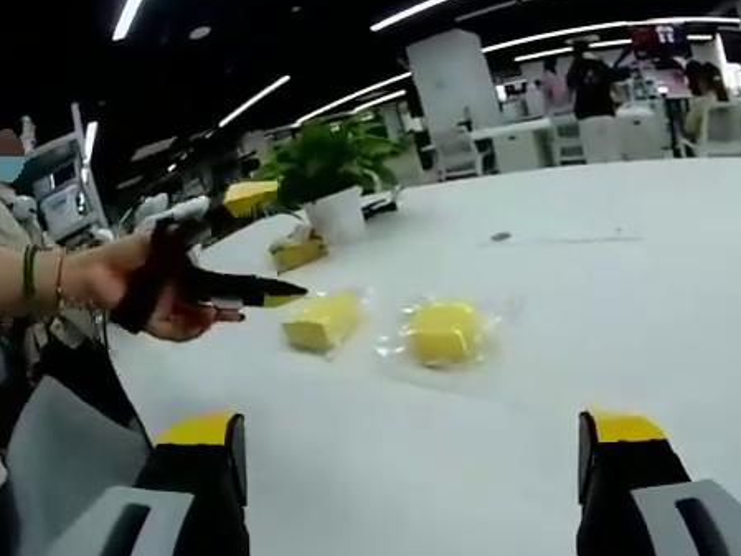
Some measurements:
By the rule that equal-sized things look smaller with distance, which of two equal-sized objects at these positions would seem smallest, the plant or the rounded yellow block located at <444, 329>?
The plant.
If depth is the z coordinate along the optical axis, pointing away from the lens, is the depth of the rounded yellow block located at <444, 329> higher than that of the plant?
No.
